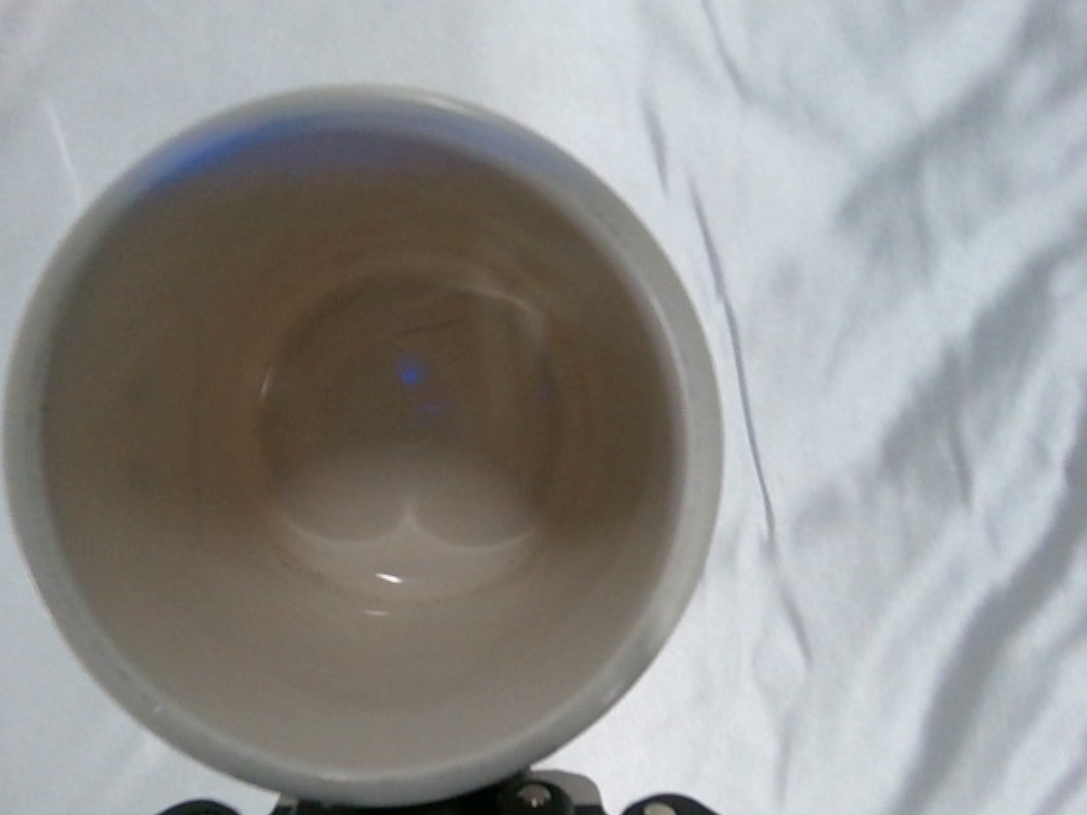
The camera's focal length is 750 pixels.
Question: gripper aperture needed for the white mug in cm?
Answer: 11.2 centimetres.

